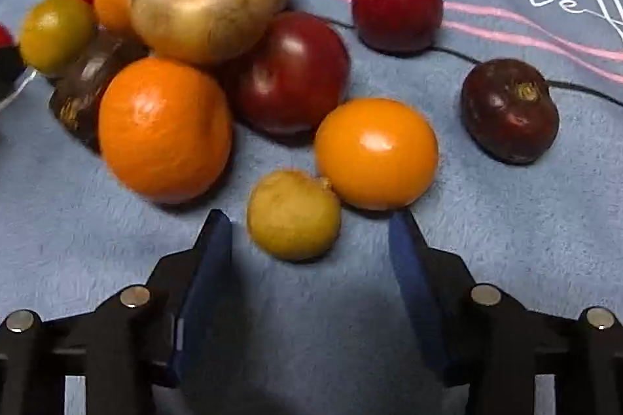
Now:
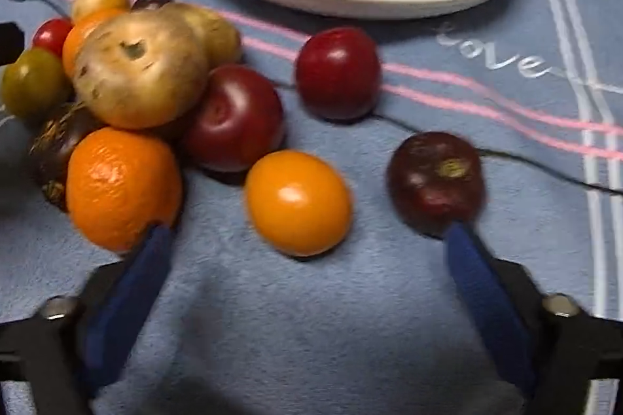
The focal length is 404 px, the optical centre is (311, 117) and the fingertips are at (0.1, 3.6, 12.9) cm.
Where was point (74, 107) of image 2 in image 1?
[112, 49]
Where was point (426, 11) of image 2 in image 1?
out of view
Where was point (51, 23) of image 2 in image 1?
out of view
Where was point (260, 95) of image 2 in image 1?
[318, 33]
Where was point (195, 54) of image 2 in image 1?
out of view
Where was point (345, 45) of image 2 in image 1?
out of view
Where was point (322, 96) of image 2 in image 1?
[384, 28]
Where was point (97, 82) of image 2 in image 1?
[153, 4]
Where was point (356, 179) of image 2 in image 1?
[430, 109]
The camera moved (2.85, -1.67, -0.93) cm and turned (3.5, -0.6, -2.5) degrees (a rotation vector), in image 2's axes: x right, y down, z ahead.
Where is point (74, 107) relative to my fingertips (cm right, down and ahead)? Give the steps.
Match in image 1: (112, 49)
Lens distortion: too large to triangulate
Depth by eye: about 15.0 cm
Right of the camera: about -10.0 cm
Down from the camera: about -0.4 cm
From the fingertips = (right, down, depth) - fingertips = (-10.0, -0.4, 15.0) - (0.1, 3.6, 12.9) = (-10.1, -4.0, 2.1) cm
Would closing now pinch that exact spot? no
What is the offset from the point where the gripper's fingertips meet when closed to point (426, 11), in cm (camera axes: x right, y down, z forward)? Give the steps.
Match in image 1: out of view, so can't triangulate
Depth by eye: about 19.3 cm
Right of the camera: about 5.8 cm
Down from the camera: about -5.3 cm
From the fingertips = (right, down, depth) - fingertips = (5.8, -5.3, 19.3) - (0.1, 3.6, 12.9) = (5.7, -8.9, 6.4) cm
Would closing now pinch that exact spot? no
